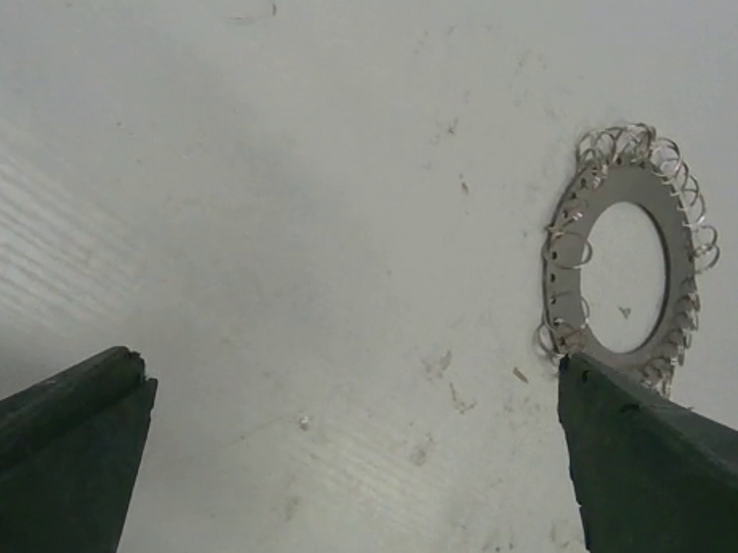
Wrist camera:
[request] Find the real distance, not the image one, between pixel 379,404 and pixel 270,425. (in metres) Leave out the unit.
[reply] 0.051
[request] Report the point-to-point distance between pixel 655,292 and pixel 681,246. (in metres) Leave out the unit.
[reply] 0.037
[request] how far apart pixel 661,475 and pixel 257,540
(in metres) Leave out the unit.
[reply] 0.197
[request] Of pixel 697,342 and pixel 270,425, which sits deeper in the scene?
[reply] pixel 697,342
